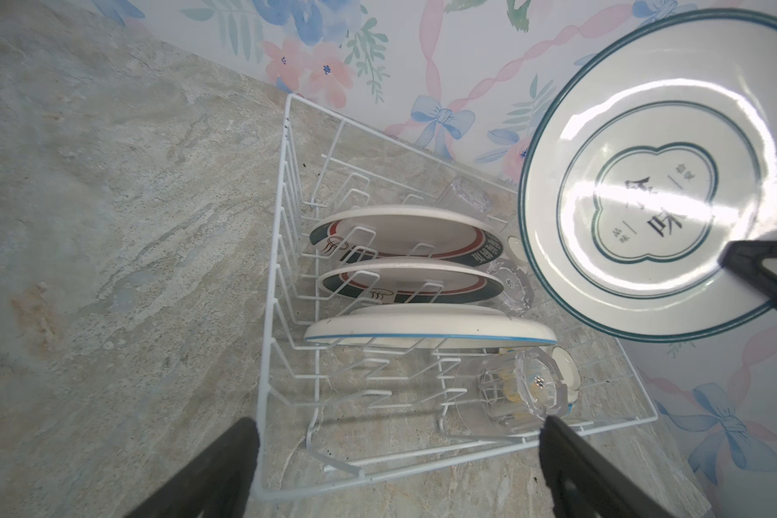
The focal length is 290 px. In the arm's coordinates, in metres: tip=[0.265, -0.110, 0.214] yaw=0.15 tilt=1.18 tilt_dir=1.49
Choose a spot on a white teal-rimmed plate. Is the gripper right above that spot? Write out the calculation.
White teal-rimmed plate: at (655, 179)
Going straight down, the gripper lands at: (276, 478)
Gap right in the picture ≈ 0.168 m
Gap up in the picture ≈ 0.148 m
Picture right, in the arm's axes = (cos(yaw), sin(yaw)) = (cos(0.15), sin(0.15)) = (0.989, 0.149)
Picture up, in the arm's axes = (-sin(yaw), cos(yaw)) = (-0.149, 0.989)
Move = gap right · picture right + gap up · picture up = 0.168 · (0.989, 0.149) + 0.148 · (-0.149, 0.989) = (0.144, 0.171) m
Target = tip + move = (0.265, -0.110) + (0.144, 0.171) = (0.409, 0.061) m
Length of the move = √(0.144² + 0.171²) = 0.224 m
Lined up (within 0.02 m)? 0.224 ≥ 0.02, so no
